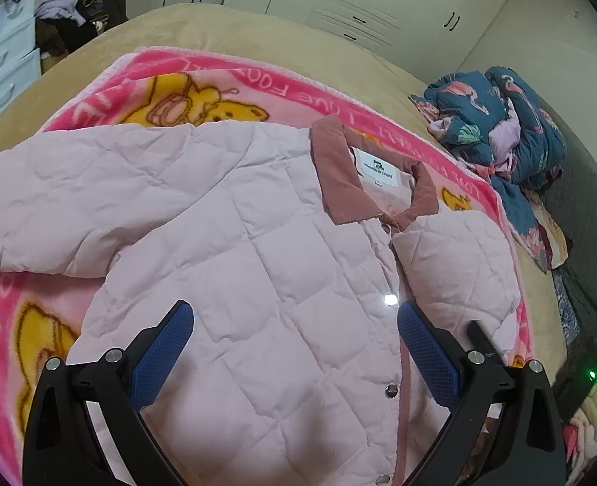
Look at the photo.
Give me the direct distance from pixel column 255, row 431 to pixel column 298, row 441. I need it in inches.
Just about 1.5 in.
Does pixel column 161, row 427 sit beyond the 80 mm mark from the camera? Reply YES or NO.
YES.
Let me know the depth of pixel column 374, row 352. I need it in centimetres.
The depth is 22.6 cm.
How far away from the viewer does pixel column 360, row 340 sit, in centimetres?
The camera is 22.7 cm from pixel column 360, row 340.
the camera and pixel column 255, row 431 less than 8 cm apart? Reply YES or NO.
NO.
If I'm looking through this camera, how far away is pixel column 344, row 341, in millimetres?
Roughly 220 mm.
